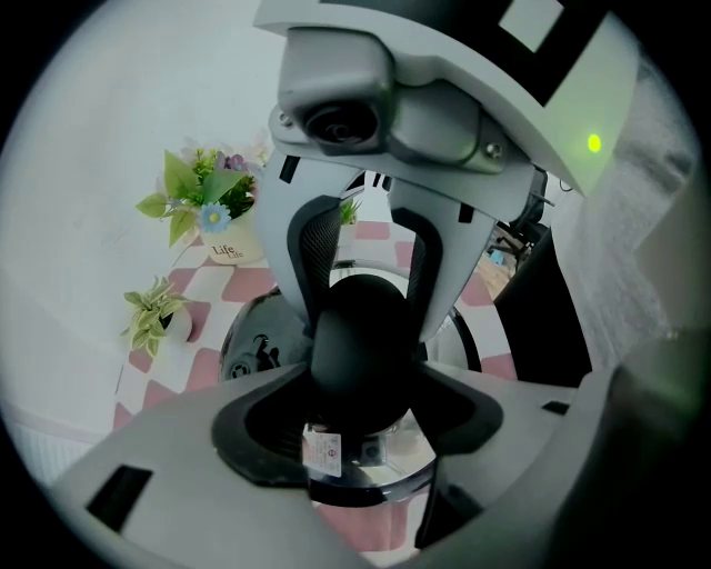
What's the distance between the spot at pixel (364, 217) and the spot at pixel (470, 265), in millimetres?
273 mm
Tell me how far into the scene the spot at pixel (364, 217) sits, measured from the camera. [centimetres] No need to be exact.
32 cm
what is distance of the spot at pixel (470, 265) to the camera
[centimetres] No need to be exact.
8 cm
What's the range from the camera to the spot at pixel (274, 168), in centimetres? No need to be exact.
7 cm
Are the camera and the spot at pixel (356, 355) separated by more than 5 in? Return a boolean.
false
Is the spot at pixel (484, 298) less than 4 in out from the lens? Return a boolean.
false
